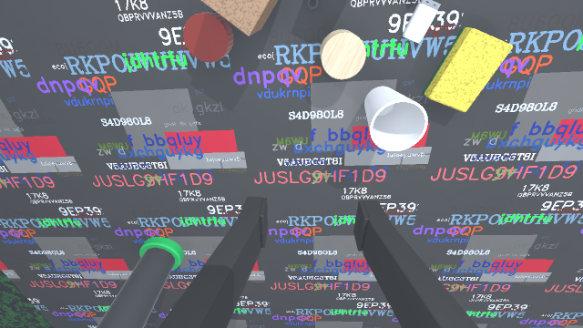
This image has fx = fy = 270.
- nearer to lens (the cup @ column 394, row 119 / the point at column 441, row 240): the cup @ column 394, row 119
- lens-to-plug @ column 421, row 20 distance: 0.344 meters
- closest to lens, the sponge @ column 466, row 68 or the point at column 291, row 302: the sponge @ column 466, row 68
